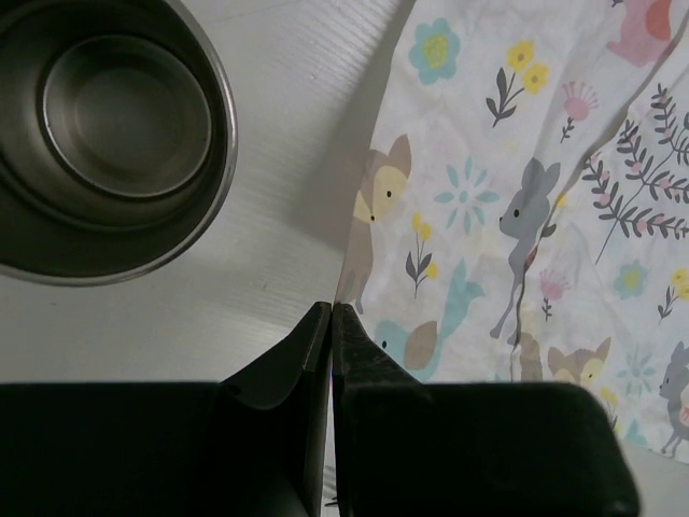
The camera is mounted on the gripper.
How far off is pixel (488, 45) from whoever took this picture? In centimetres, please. I'd estimate 19 cm.
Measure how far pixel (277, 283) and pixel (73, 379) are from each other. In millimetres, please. Looks like 105 mm.
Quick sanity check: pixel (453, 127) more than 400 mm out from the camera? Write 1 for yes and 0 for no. 0
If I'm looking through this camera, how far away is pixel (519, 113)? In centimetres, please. Its depth is about 21 cm.
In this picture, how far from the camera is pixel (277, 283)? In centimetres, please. The depth is 21 cm.
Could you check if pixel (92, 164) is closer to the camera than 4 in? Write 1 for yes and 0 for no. 0
